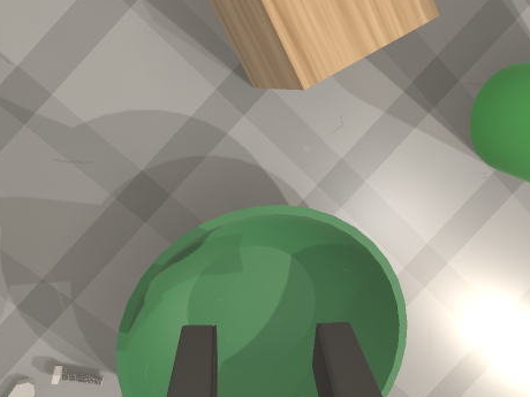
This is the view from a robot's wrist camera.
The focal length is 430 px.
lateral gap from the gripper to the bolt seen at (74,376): 7.0 cm to the left.
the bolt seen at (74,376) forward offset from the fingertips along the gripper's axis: 2.1 cm.
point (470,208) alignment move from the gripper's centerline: 9.3 cm to the right; 0.8 cm up.
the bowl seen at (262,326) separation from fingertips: 4.5 cm.
